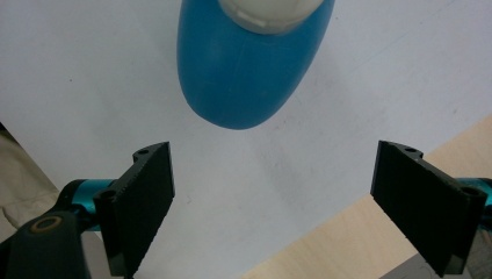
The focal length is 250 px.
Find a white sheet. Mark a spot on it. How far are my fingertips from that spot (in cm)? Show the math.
Where the fingertips would meet: at (265, 154), depth ≈ 11.2 cm
White sheet: at (87, 74), depth ≈ 23.8 cm
Ahead = object depth - fingertip depth = 23.8 - 11.2 = 12.6 cm
Right of the fingertips ≈ -15.9 cm
Down from the fingertips ≈ -6.7 cm
Straight-line distance = √(ahead² + right² + down²) = √(12.6² + (-15.9)² + (-6.7)²) = 21.4 cm
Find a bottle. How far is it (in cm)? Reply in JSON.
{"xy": [252, 64], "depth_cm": 8.2}
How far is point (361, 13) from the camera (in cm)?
24.8
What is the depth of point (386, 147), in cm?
9.5
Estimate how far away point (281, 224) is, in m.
0.27
